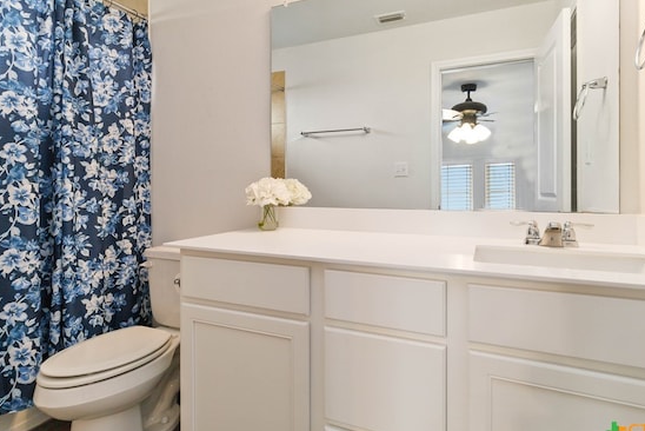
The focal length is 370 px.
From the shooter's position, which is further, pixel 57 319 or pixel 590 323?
pixel 57 319

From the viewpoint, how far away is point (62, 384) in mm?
1287

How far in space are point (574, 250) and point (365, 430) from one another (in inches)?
32.1

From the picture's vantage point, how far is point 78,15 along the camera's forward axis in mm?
1701

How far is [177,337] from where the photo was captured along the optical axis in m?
1.66

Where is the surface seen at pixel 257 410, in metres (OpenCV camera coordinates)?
(-0.21, 0.62, 1.19)

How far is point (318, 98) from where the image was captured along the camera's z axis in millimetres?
1648

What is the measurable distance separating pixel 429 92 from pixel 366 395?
1.11 m

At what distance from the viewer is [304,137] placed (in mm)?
1688

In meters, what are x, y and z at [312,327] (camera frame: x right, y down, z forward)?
(-0.03, 0.34, 1.11)

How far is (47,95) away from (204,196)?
78 centimetres

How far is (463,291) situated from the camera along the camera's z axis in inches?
35.9

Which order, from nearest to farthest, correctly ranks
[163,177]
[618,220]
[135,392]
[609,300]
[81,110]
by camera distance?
[609,300] < [618,220] < [135,392] < [81,110] < [163,177]

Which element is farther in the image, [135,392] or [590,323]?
[135,392]

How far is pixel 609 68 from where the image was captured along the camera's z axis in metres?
1.19

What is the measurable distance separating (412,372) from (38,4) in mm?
2028

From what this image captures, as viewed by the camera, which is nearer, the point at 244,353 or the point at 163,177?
the point at 244,353

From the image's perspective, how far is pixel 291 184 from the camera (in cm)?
160

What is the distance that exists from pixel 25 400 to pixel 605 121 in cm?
245

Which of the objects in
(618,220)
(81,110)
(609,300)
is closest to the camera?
(609,300)

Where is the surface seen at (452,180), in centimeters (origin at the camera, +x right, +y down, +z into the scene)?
(51, -14, 141)

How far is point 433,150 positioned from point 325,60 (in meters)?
0.64

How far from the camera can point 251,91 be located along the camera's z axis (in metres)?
1.79
